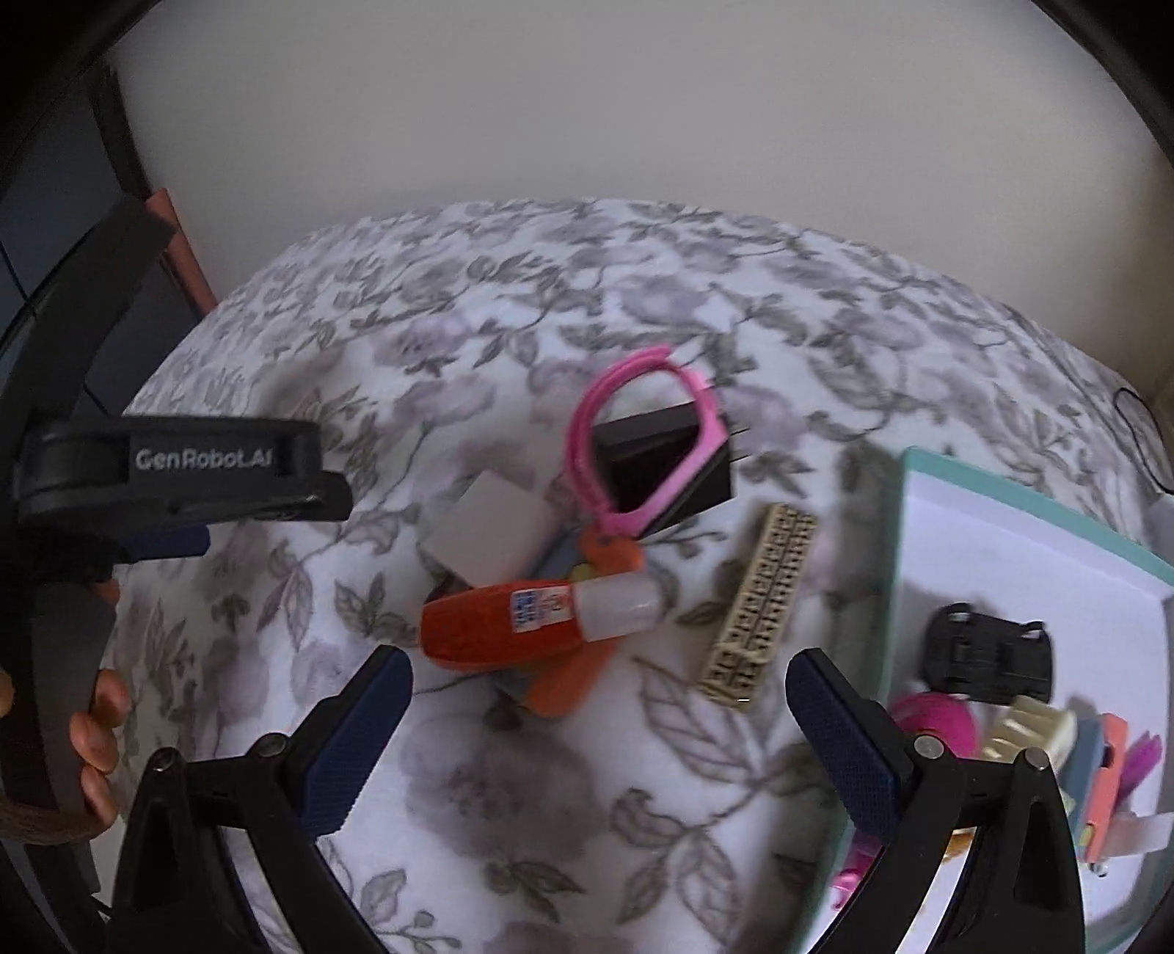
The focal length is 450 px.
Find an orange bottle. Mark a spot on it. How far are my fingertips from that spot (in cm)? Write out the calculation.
Where the fingertips would meet: at (598, 641), depth ~ 12.9 cm
Orange bottle: at (527, 621), depth ~ 13.1 cm
Ahead = object depth - fingertip depth = 13.1 - 12.9 = 0.2 cm
Right of the fingertips ~ -2.1 cm
Down from the fingertips ~ -0.6 cm
Straight-line distance = sqrt(ahead**2 + right**2 + down**2) = sqrt(0.2**2 + (-2.1)**2 + (-0.6)**2) = 2.2 cm
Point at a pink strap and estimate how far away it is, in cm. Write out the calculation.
Pixel: (654, 359)
Edge pixels: (577, 497), (698, 376)
Size in the image = sqrt((698 - 577)**2 + (497 - 376)**2) = 171 px
Real size ~ 6.0 cm
Distance = focal length * real size / size in the image = 450 * 6.0 / 171 = 15.8 cm
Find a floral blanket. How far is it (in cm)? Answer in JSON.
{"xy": [442, 343], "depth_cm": 28.1}
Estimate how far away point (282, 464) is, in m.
0.090
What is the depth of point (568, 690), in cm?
14.0
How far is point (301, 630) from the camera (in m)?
0.179
